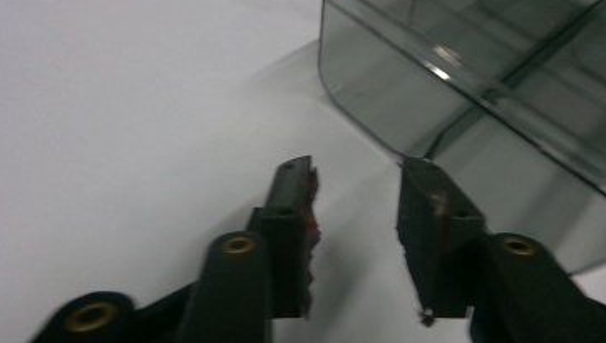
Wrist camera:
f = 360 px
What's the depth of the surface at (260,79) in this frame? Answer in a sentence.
The camera sees the surface at (260,79) at a depth of 16.8 centimeters.

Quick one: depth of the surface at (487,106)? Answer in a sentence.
The camera is separated from the surface at (487,106) by 10.3 centimeters.

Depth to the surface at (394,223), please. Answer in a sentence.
The range from the camera to the surface at (394,223) is 13.0 centimeters.

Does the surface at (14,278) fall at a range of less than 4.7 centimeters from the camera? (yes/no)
no

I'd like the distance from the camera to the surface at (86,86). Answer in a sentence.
The surface at (86,86) appears at a camera distance of 16.1 centimeters.

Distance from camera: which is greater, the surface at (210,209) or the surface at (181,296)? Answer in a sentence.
Of the two, the surface at (210,209) and the surface at (181,296), the farther is the surface at (210,209).

